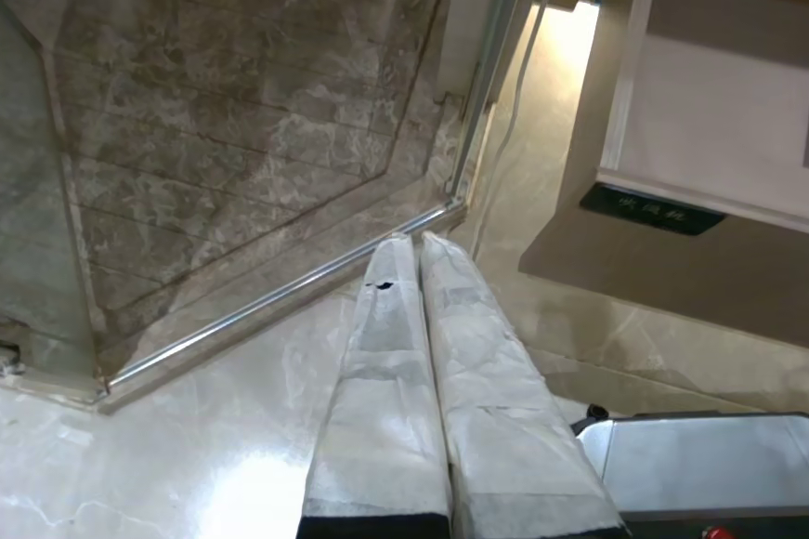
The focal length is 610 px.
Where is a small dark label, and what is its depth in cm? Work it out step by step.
Position in the image: (632, 206)
Opposite edges: (585, 195), (712, 226)
Size in the image = √((712 - 585)² + (226 - 195)²) = 131 px
Physical size ≈ 10.2 cm
Depth = focal length · physical size / size in the image = 610 · 10.2 / 131 = 47.5 cm
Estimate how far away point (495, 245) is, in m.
0.878
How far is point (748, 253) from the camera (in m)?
0.496
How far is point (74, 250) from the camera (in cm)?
80.7
